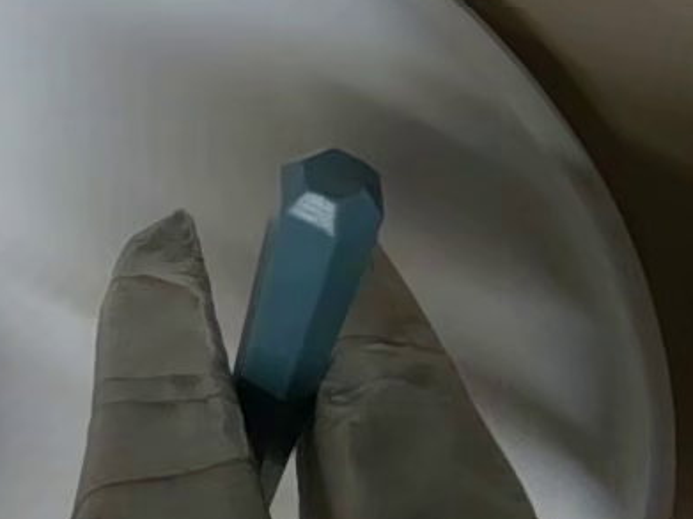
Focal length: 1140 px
Prompt: For this image, determine the depth of point [612, 296].
Response: 17.9 cm

Prompt: What distance separates point [621, 374] from the camera?
Response: 18.5 cm

Prompt: Checking: how far is point [568, 418] from my camera right now?
Response: 19.3 cm

Prompt: At what distance from the camera does point [316, 30] appear?
Response: 16.3 cm

Prompt: Work out how far point [107, 163] is from the camera's viewpoint.
Response: 18.1 cm

Prompt: Estimate the distance that separates point [107, 163] and point [541, 402].
Response: 8.0 cm

Prompt: From the camera, how far is point [11, 364]?
Response: 20.7 cm

Prompt: how far between point [621, 374] and point [612, 296]
Response: 1.4 cm

